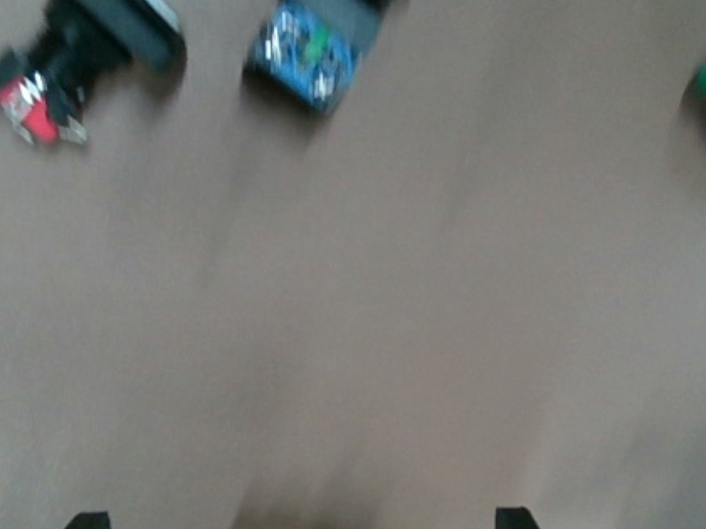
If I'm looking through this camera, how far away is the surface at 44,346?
23.9 cm
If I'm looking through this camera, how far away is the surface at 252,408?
26.7 cm
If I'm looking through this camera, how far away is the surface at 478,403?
30.1 cm
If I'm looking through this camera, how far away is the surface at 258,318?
26.3 cm
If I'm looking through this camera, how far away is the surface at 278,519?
27.7 cm
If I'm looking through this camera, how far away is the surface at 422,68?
27.2 cm
